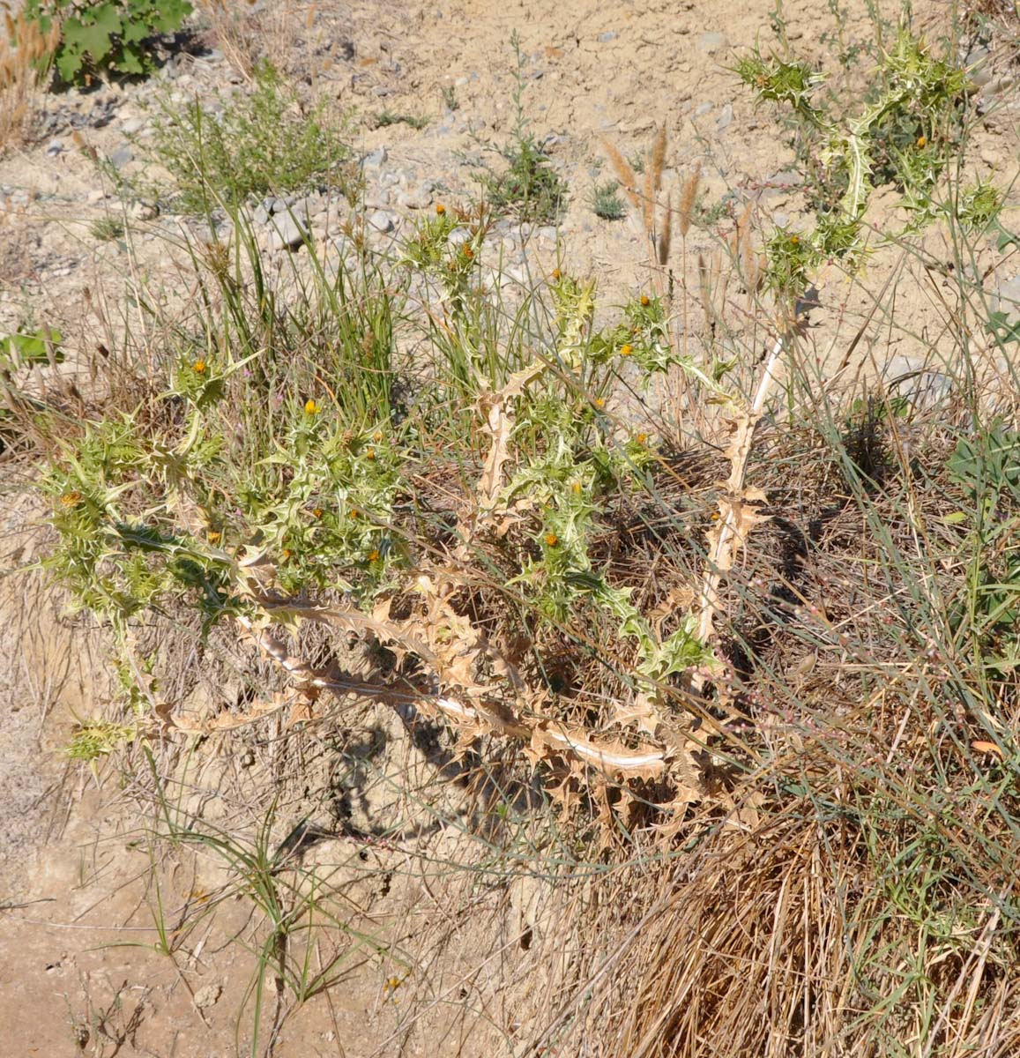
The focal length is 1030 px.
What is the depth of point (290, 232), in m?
3.81
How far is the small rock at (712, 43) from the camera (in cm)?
450.8
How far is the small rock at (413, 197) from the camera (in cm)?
406.2
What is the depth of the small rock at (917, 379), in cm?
269.9
